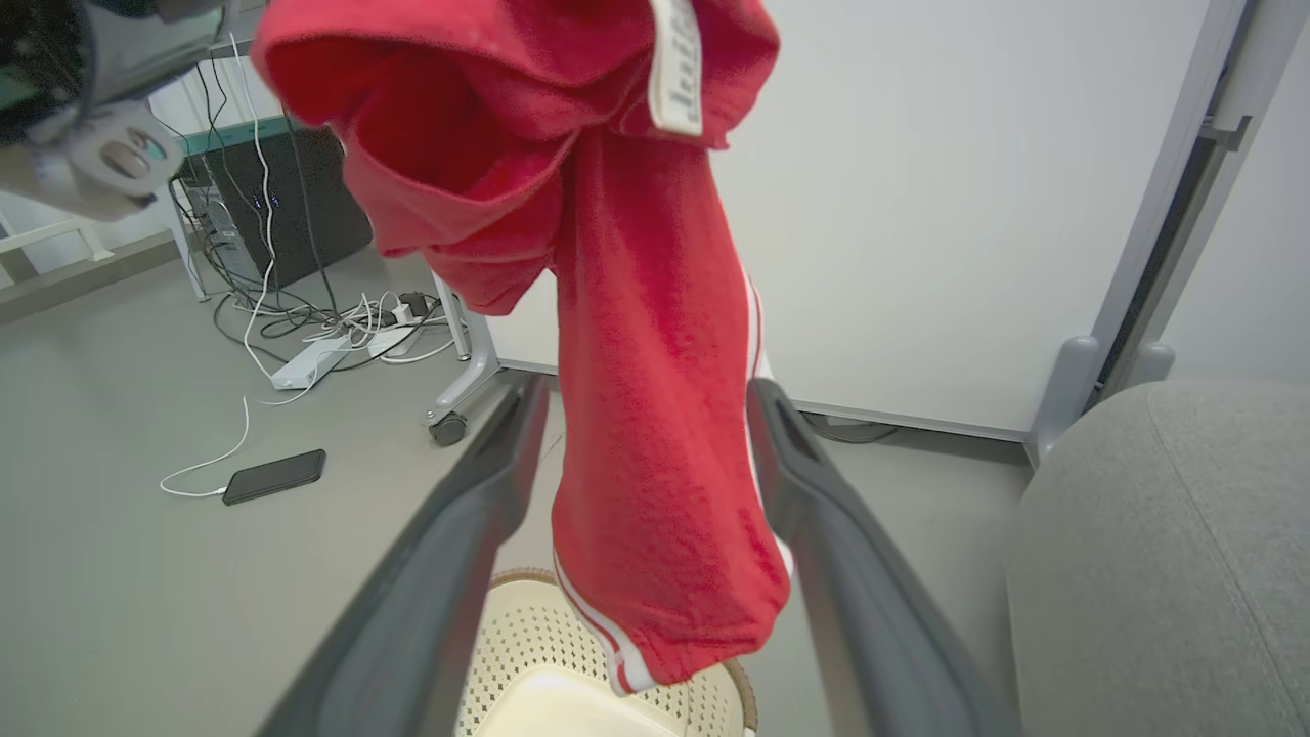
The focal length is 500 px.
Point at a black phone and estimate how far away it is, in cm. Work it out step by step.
Pixel: (274, 477)
Endpoints: (226, 490), (323, 463)
Size in the image = √((323 - 226)² + (490 - 463)²) = 101 px
Actual size ≈ 16.8 cm
Depth = focal length · actual size / size in the image = 500 · 16.8 / 101 = 83.2 cm
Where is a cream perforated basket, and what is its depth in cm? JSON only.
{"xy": [532, 634], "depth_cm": 52.3}
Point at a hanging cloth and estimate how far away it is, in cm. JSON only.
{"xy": [655, 409], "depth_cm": 13.3}
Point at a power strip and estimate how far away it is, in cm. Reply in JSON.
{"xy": [308, 357], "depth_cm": 121.2}
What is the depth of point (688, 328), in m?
0.135
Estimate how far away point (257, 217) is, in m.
1.539
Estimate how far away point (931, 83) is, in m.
0.527
